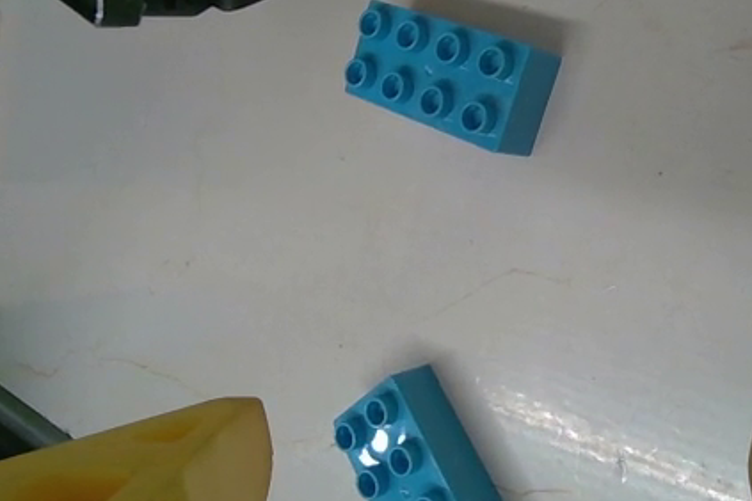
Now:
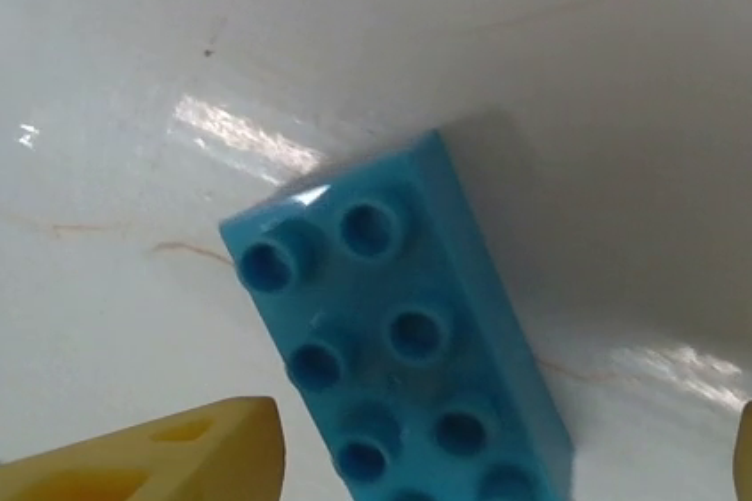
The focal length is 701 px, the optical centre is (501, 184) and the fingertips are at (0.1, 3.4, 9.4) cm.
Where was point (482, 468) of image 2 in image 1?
out of view
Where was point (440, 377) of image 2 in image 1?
[412, 482]
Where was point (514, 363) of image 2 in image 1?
[459, 475]
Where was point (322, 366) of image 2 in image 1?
[370, 485]
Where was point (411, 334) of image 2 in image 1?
[398, 460]
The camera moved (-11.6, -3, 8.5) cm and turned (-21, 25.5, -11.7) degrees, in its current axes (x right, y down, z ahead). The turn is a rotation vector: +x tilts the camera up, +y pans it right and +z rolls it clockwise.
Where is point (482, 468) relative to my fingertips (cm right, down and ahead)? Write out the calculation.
Match in image 1: out of view, so can't triangulate
Depth ~ 10.5 cm
Right of the camera = (x - centre x) * depth / focal length = (482 - 501) * 10.5 / 701 = -0.3 cm
Down from the camera = (y - centre y) * depth / focal length = (468 - 184) * 10.5 / 701 = 4.3 cm
Offset = (right, down, depth) - fingertips = (-0.3, 4.3, 10.5) - (0.1, 3.4, 9.4) = (-0.4, 0.9, 1.1) cm
Between the fingers? maybe
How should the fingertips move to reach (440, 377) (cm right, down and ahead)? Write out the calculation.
Match in image 1: (412, 482)
Lens distortion: small
Without the rotation = (412, 482) rotated by (21, -25.5, 11.7) degrees = (31, 174)
Parallax in x = 31 - 440 = -409 px
Pixels from centre = 31 - 501 = -470 px
Depth = (focal length * move right - pixels from centre * move ahead) / parallax = (701 * (-11.6) - (-470) * 8.5) / (-409) = (-8131.6 - (-3995)) / (-409) = -4136.6 / (-409) = 10.1 cm
Right of the camera = (x - centre x) * depth / focal length = (440 - 501) * 10.1 / 701 = -0.9 cm
Down from the camera = (y - centre y) * depth / focal length = (377 - 184) * 10.1 / 701 = 2.8 cm
Offset = (right, down, depth) - fingertips = (-0.9, 2.8, 10.1) - (0.1, 3.4, 9.4) = (-1.0, -0.6, 0.7) cm
Between the fingers? maybe
